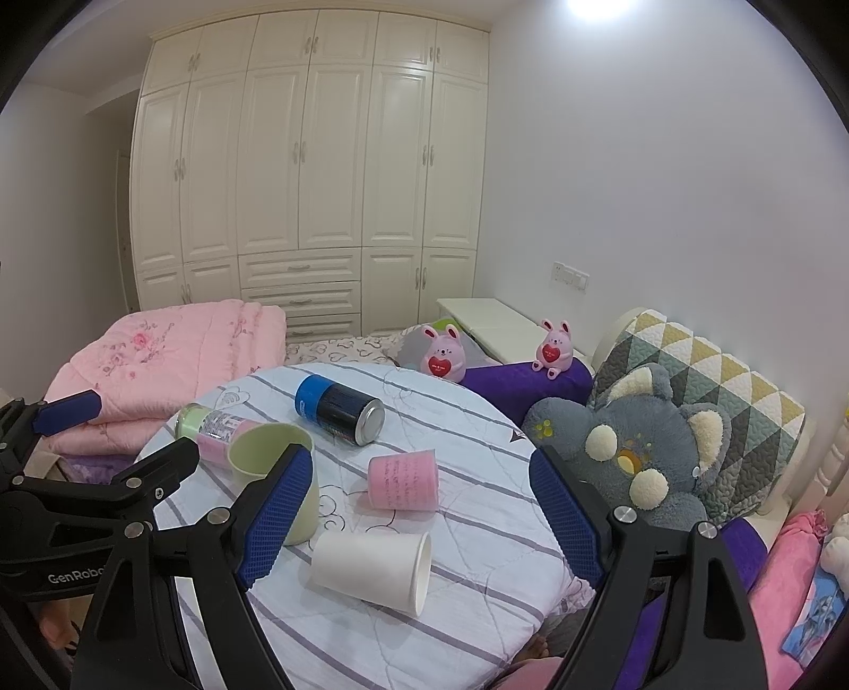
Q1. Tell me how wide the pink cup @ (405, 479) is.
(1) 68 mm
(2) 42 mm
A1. (1) 68 mm

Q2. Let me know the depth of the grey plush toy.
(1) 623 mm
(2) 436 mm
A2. (1) 623 mm

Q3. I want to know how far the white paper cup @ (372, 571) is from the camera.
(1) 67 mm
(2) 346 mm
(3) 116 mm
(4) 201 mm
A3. (4) 201 mm

